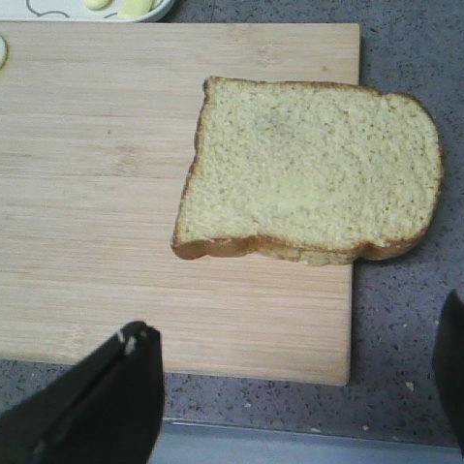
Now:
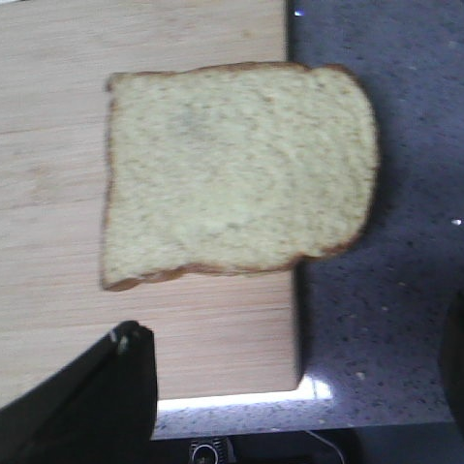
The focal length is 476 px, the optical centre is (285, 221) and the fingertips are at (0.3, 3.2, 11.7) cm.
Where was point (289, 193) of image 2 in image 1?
[359, 188]
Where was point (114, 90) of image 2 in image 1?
[210, 89]
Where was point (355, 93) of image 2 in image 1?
[422, 117]
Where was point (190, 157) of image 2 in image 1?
[271, 148]
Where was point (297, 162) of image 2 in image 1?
[368, 164]
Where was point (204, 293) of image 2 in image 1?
[266, 273]
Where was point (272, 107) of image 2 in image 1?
[348, 118]
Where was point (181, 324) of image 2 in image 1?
[237, 298]
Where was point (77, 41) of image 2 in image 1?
[177, 56]
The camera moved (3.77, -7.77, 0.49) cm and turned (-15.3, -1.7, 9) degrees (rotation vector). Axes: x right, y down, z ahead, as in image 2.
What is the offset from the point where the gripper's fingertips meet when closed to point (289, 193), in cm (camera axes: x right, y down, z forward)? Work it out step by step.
Match in image 1: (359, 188)
Lens distortion: small
With the camera's turn undone = (359, 188) rotated by (15.3, 1.7, -9) degrees = (362, 41)
Parallax in y = 41 − 193 = -152 px
Pixels from centre = 41 − 221 = -180 px
Depth = (focal length × move down − pixels from centre × move ahead) ÷ parallax = (476 × (-7.77) − (-180) × 0.49) ÷ (-152) = (-3698.52 − (-88.2)) ÷ (-152) = -3610.32 ÷ (-152) = 23.8 cm
Right of the camera = (x − centre x) × depth ÷ focal length = (289 − 285) × 23.8 ÷ 476 = 0.2 cm
Down from the camera = (y − centre y) × depth ÷ focal length = (193 − 221) × 23.8 ÷ 476 = -1.4 cm
From the fingertips = (right, down, depth) − fingertips = (0.2, -1.4, 23.8) − (0.3, 3.2, 11.7) = (-0.1, -4.6, 12.1) cm
Would closing now pinch that exact spot? no
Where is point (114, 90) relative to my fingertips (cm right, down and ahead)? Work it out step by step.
Match in image 1: (210, 89)
Lens distortion: small
With the camera's turn undone = (210, 89) rotated by (15.3, 1.7, -9) degrees = (184, -46)
Parallax in y = -46 − 90 = -136 px
Pixels from centre = -46 − 221 = -267 px
Depth = (focal length × move down − pixels from centre × move ahead) ÷ parallax = (476 × (-7.77) − (-267) × 0.49) ÷ (-136) = (-3698.52 − (-130.83)) ÷ (-136) = -3567.69 ÷ (-136) = 26.2 cm
Right of the camera ≈ -9.3 cm
Down from the camera ≈ -7.1 cm
From the fingertips = (right, down, depth) − fingertips = (-9.3, -7.1, 26.2) − (0.3, 3.2, 11.7) = (-9.6, -10.3, 14.5) cm
Would closing now pinch that exact spot? no
